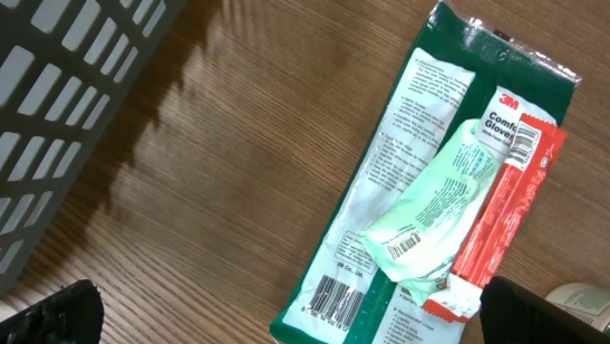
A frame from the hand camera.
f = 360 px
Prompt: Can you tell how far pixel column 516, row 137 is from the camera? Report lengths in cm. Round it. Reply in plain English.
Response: 25 cm, roughly.

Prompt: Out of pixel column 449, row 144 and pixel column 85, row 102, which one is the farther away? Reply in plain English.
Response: Pixel column 449, row 144, it's more distant.

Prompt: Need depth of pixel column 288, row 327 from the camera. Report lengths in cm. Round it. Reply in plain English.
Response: Maybe 27 cm.

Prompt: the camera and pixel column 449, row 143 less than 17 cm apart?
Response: no

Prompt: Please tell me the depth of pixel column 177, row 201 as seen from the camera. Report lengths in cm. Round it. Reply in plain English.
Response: I'd say 28 cm.

